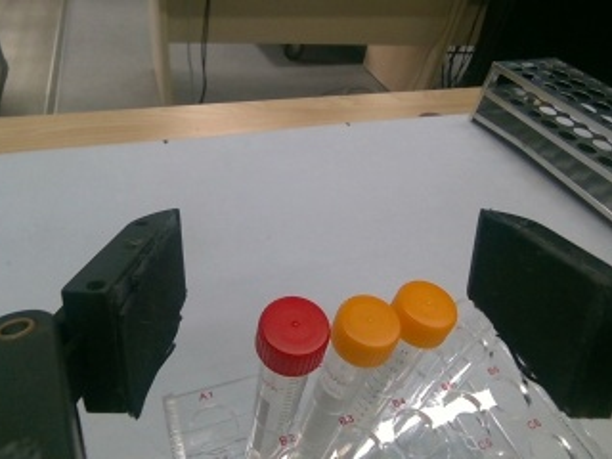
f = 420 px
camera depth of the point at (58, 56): 197.8cm
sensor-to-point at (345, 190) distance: 38.1cm
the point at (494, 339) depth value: 28.6cm
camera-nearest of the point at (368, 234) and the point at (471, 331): the point at (471, 331)
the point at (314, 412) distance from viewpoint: 16.1cm
